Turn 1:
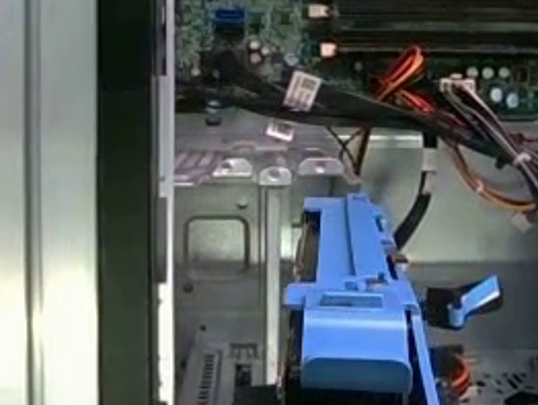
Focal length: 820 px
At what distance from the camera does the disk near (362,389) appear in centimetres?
13.0
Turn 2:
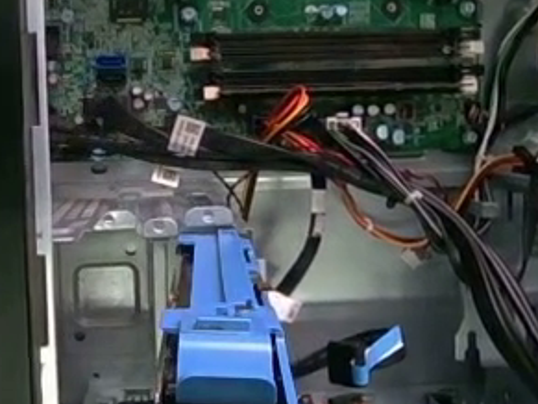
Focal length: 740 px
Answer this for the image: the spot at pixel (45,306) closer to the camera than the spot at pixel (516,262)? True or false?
true
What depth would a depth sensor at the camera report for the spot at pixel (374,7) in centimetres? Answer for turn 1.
43.4
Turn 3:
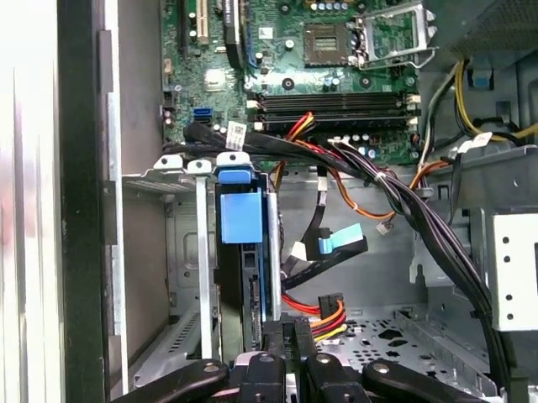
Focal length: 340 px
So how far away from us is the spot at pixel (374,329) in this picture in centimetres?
29.4
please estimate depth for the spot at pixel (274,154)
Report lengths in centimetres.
25.0
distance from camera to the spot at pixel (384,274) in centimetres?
33.1
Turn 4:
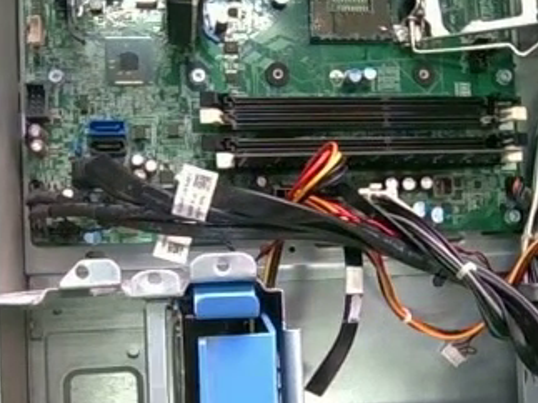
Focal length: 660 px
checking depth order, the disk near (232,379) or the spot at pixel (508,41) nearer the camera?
disk near (232,379)
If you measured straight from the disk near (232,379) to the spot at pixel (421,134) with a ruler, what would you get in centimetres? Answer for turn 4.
19.8
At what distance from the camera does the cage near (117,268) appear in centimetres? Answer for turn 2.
41.2
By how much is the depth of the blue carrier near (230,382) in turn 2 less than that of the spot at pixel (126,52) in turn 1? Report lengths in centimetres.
15.8
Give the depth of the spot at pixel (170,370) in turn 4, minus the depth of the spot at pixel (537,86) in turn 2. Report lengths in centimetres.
-26.9
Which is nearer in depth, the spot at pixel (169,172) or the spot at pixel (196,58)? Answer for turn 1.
spot at pixel (169,172)
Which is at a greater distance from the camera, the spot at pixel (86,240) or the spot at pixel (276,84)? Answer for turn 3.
spot at pixel (276,84)
